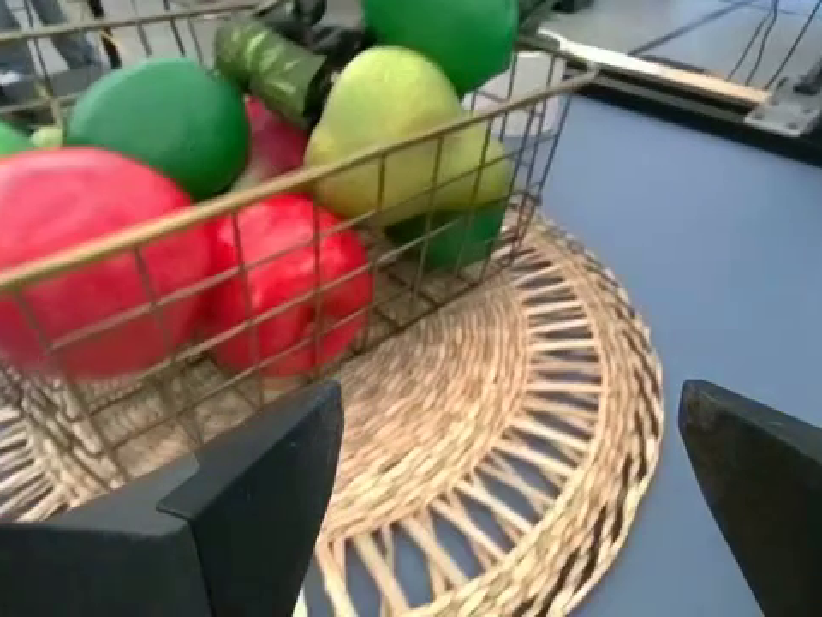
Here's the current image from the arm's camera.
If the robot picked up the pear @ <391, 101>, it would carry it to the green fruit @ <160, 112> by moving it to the left in the frame.
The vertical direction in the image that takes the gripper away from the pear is down.
